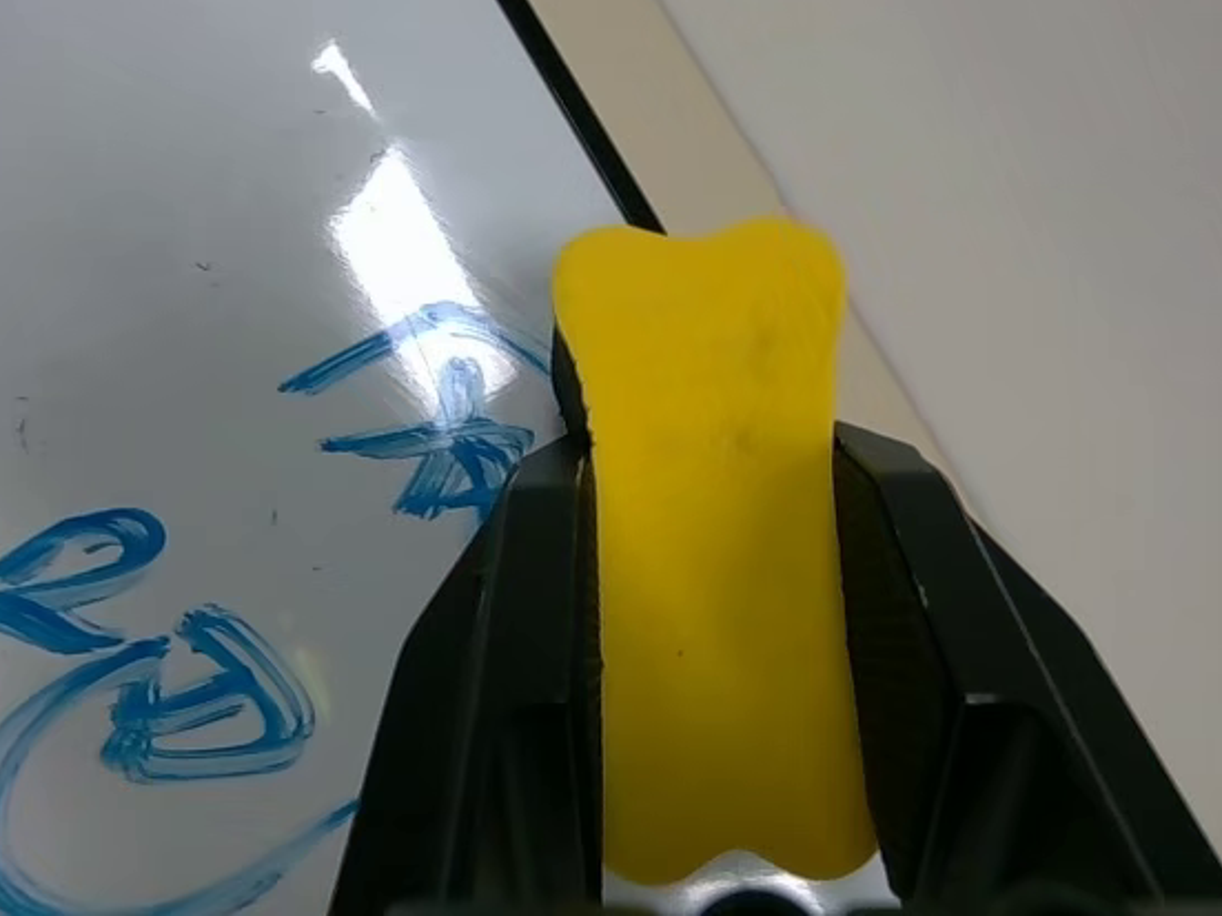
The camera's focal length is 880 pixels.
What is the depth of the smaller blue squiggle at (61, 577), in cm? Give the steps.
Physical size ≈ 1.7 cm
Opposite edges: (32, 645), (90, 513)
Size in the image = √((90 − 32)² + (645 − 513)²) = 144 px
Distance = focal length × physical size ÷ size in the image = 880 × 1.7 ÷ 144 = 10.4 cm
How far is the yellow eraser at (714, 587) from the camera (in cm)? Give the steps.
Physical size ≈ 6.0 cm
Opposite edges: (696, 238), (728, 850)
Size in the image = √((728 − 696)² + (850 − 238)²) = 613 px
Distance = focal length × physical size ÷ size in the image = 880 × 6.0 ÷ 613 = 8.6 cm
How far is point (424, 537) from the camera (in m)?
0.115
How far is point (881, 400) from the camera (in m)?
0.133
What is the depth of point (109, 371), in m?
0.115
